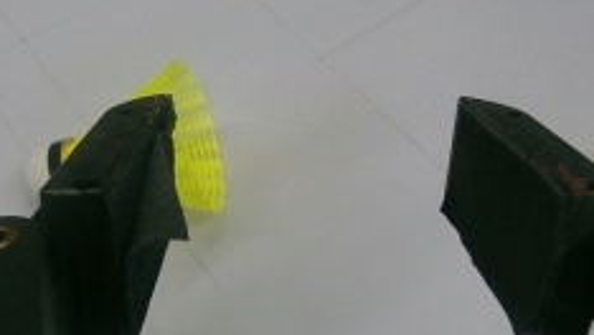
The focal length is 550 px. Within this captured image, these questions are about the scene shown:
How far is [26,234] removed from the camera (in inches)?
2.90

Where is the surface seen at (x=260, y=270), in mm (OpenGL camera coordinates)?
(-16, -44, -234)

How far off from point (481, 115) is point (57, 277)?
0.075m

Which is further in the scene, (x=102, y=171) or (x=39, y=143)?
(x=39, y=143)

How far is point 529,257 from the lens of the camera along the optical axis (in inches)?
3.35

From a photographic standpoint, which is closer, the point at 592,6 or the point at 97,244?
the point at 97,244

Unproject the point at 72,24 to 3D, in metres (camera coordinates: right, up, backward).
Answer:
(-0.121, 0.077, -0.295)

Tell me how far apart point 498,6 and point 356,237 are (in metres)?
0.186

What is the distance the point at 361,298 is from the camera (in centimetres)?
23.2

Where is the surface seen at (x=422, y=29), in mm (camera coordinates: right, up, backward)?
(73, 80, -321)

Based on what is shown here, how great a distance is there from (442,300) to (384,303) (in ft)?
0.084

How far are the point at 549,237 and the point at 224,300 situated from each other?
0.545ft

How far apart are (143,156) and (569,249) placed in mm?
66

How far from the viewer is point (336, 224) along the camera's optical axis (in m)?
0.249

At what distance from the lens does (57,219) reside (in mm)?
75

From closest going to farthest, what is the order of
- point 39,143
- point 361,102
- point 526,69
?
point 39,143, point 361,102, point 526,69

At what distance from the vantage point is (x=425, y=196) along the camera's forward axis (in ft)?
0.860

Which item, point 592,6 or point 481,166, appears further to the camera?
point 592,6

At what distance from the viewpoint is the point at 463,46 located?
317 mm

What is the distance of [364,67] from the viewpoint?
30.1cm

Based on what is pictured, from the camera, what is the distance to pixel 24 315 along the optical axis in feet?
0.198

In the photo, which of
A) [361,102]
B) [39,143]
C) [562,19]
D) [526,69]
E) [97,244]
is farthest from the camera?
[562,19]

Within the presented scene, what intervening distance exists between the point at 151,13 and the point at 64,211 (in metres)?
0.253
